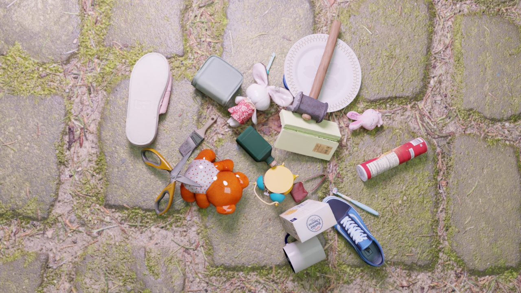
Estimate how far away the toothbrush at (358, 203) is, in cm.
111.6
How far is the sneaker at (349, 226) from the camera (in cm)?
106.7
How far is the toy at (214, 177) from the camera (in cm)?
104.8
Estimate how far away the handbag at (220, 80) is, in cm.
107.8
